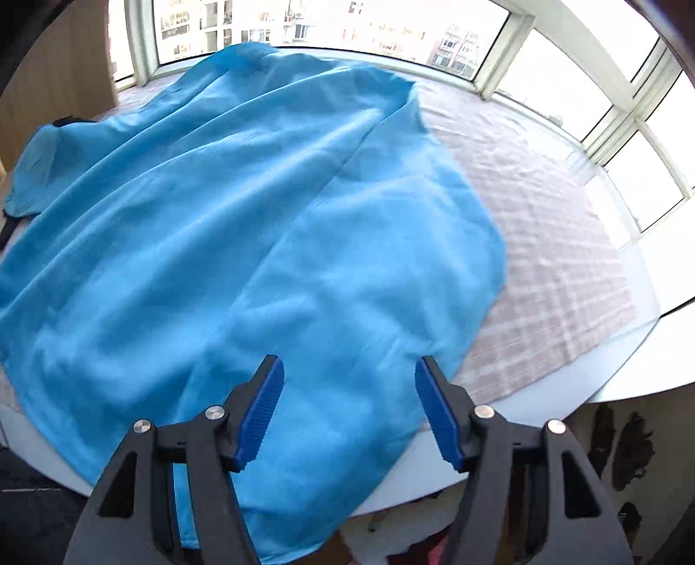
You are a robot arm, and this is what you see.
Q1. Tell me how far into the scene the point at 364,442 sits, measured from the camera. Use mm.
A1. 174 mm or so.

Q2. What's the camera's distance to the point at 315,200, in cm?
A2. The point at 315,200 sits about 25.1 cm away.

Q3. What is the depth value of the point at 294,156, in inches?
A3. About 10.5 in from the camera.

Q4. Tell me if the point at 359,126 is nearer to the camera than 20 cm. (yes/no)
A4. No

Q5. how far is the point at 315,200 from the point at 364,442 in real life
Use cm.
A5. Close to 21.8 cm.

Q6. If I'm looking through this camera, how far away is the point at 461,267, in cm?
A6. 25.2 cm from the camera.

